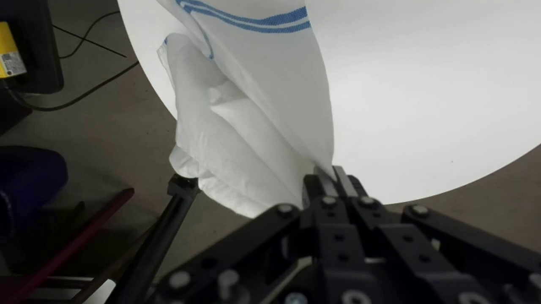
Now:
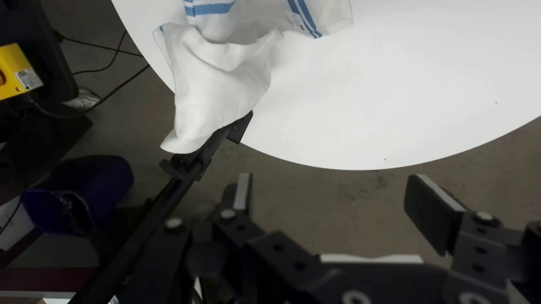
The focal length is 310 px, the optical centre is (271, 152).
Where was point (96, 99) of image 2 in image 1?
hidden
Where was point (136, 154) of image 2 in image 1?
[76, 152]
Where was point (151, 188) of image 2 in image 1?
[87, 191]
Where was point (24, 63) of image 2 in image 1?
[11, 45]
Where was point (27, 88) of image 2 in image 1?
[9, 73]
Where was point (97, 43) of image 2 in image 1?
[56, 26]
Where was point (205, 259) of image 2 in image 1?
on the gripper
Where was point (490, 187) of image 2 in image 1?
hidden
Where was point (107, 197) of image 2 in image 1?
[35, 196]
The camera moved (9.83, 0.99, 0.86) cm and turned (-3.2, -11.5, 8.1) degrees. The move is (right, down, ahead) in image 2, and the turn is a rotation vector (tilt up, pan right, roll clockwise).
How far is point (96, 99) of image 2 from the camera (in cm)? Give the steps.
Same point in image 1: hidden, so can't triangulate
Depth by eye: about 150.3 cm
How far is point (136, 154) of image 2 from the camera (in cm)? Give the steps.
Same point in image 1: (76, 152)
Lens distortion: small
With the camera's turn undone = (76, 152) rotated by (3.2, 11.5, -8.1) degrees = (155, 156)
Shift in x = 155 - 136 = 19 px
Pixels from centre = 155 - 271 = -116 px
Depth = (focal length * move right - pixels from centre * move ahead) / shift = (310 * 9.83 - (-116) * 0.86) / 19 = (3047.3 - (-99.76)) / 19 = 3147.06 / 19 = 165.6 cm
